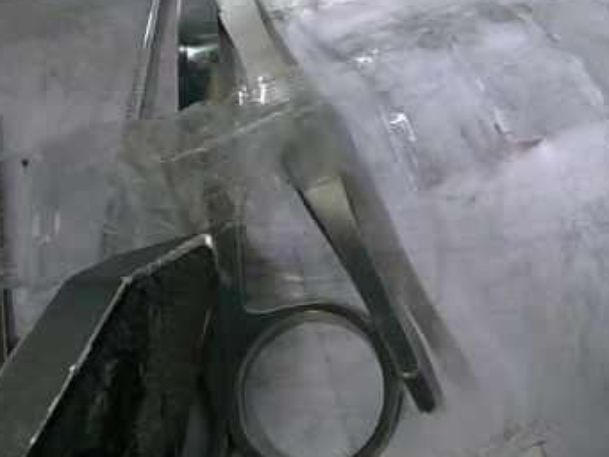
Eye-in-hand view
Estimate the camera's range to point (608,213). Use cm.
I'd estimate 10.2 centimetres.
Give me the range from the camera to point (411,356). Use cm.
The camera is 9.6 centimetres from point (411,356).
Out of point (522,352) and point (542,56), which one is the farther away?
Point (542,56), it's more distant.
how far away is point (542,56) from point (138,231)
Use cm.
I'd say 7.5 centimetres.
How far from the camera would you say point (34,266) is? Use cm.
11.0 centimetres, roughly.
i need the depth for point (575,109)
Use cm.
It's 11.2 centimetres away.
